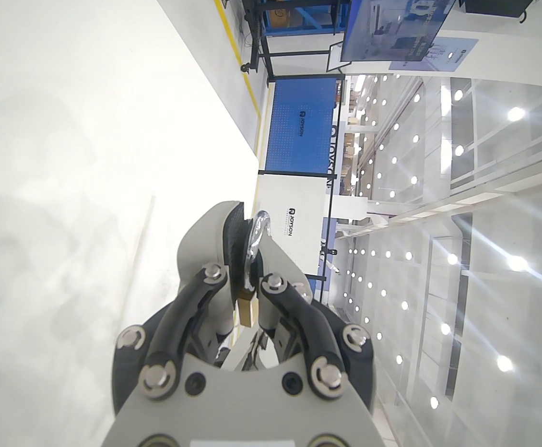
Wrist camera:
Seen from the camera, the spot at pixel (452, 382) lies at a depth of 4307mm.
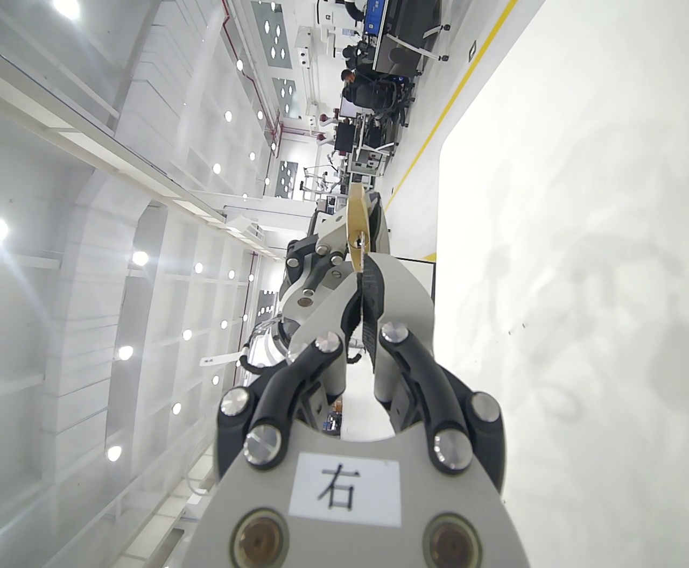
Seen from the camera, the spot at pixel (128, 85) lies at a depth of 3696mm.
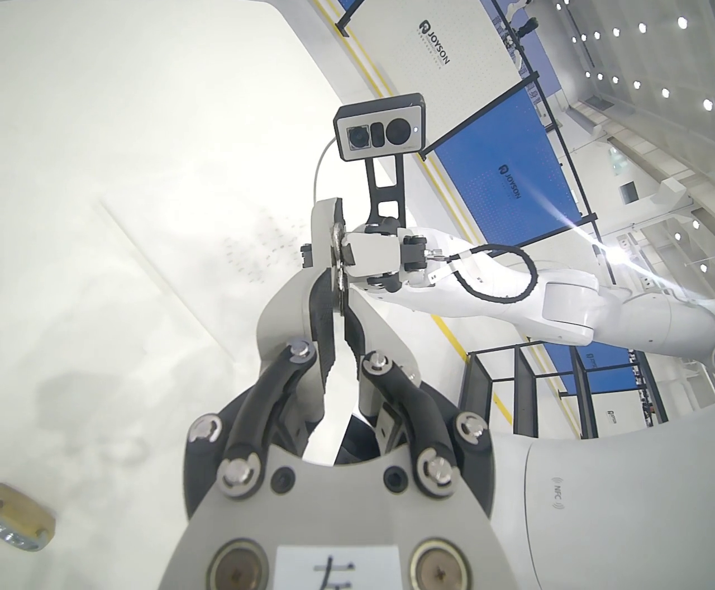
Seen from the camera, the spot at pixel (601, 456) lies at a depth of 325mm.
